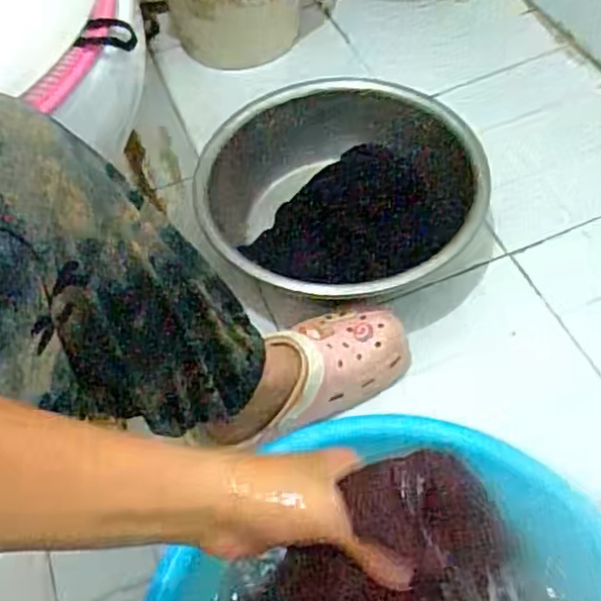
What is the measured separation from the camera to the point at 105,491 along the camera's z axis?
0.31m

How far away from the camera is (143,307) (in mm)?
459

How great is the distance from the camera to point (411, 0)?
117.5cm

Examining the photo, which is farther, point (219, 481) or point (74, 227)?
point (74, 227)

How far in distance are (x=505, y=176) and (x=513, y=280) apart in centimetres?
21.0

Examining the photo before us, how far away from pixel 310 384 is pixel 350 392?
60 millimetres

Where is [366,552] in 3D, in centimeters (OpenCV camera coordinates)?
(3.2, 12.3, 34.2)

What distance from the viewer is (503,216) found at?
93.0 cm

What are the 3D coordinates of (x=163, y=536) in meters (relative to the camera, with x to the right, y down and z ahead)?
(-0.066, 0.113, 0.337)

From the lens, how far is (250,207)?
3.195 feet

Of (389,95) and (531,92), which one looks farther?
(531,92)

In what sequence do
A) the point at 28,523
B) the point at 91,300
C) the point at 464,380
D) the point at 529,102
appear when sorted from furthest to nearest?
1. the point at 529,102
2. the point at 464,380
3. the point at 91,300
4. the point at 28,523

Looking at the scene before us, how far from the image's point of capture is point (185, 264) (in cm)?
49.6

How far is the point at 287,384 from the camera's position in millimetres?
667

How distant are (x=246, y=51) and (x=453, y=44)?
0.34 meters

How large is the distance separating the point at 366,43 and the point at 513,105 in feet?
0.90

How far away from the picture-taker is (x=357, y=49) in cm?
115.9

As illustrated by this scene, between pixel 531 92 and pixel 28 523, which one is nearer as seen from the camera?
pixel 28 523

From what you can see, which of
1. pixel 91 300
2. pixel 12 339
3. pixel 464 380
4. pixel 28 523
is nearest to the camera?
pixel 28 523

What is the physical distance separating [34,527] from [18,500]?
0.052 feet

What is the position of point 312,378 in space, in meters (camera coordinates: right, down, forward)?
(0.012, 0.076, 0.683)

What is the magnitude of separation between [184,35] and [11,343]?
2.642 ft

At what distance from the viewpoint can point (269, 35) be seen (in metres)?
1.05
